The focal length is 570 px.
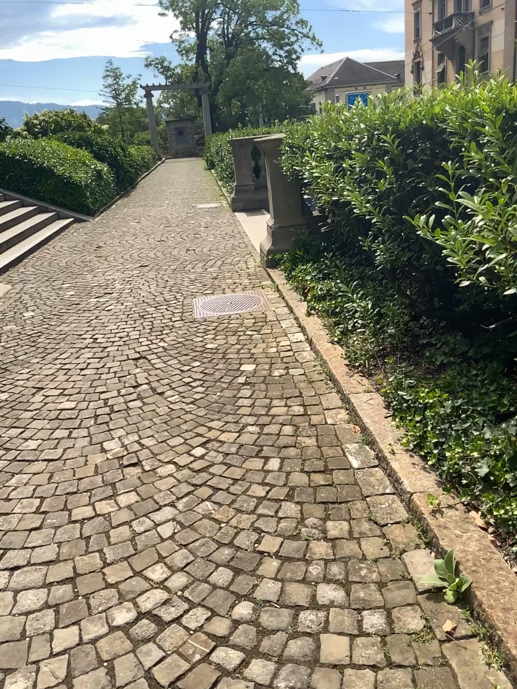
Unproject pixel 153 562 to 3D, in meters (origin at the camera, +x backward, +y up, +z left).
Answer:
(-2.06, -0.81, 0.37)

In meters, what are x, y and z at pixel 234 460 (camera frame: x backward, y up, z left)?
(-2.68, -0.58, 0.11)

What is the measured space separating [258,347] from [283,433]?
1288 millimetres

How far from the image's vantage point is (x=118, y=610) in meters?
1.85

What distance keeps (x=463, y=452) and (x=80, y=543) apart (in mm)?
1529

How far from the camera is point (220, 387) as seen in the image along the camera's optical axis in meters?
3.47

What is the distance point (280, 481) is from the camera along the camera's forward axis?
97.9 inches

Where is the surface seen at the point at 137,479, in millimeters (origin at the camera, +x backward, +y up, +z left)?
(-2580, -640, 540)

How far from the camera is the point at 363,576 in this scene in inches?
75.2

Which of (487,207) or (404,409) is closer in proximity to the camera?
(487,207)

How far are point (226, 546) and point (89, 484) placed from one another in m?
0.79

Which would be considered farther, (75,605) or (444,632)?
(75,605)

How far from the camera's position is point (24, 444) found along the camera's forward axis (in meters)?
3.01

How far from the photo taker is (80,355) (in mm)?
4262

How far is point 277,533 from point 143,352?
2.31 metres

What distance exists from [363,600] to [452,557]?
33 centimetres

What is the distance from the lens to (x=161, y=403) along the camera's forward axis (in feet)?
10.9

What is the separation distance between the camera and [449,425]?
2479mm

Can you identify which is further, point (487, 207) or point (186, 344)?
point (186, 344)

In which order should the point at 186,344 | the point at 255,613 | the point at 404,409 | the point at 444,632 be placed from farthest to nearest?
the point at 186,344 > the point at 404,409 > the point at 255,613 > the point at 444,632

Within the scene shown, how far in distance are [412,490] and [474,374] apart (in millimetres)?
855

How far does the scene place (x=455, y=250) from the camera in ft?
7.15

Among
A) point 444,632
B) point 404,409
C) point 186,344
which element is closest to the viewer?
point 444,632
